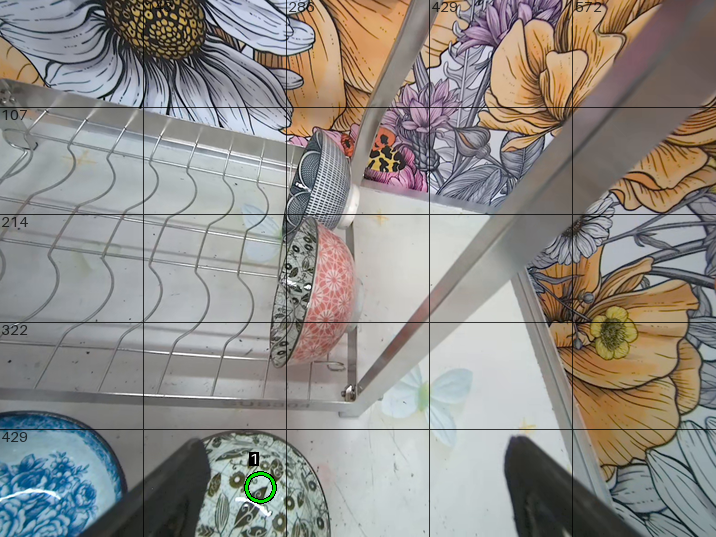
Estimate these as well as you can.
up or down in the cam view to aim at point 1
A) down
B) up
A

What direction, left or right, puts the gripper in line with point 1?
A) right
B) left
B

